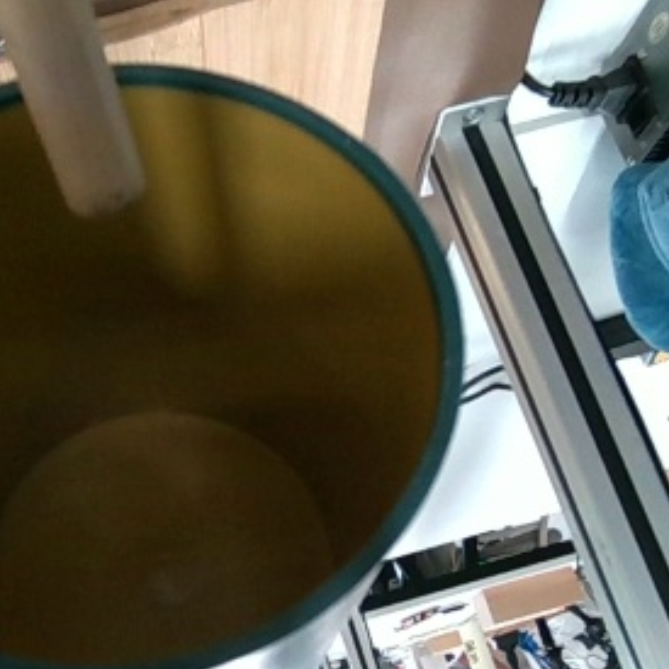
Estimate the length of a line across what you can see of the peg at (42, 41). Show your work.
Physical size ≈ 1.0 cm
Opposite edges: (9, 54), (96, 22)
Apparent size = sqrt((96 - 9)^2 + (54 - 22)^2) = 93 px
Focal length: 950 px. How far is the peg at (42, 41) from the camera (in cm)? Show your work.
Distance from the camera = focal length * physical size / apparent size = 950 * 1.0 / 93 = 10.2 cm
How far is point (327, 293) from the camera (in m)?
0.147
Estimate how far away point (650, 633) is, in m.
0.441
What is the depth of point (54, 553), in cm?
19.2
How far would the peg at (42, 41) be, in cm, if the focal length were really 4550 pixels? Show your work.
Distance from the camera = focal length * physical size / apparent size = 4550 * 1.0 / 93 = 48.9 cm
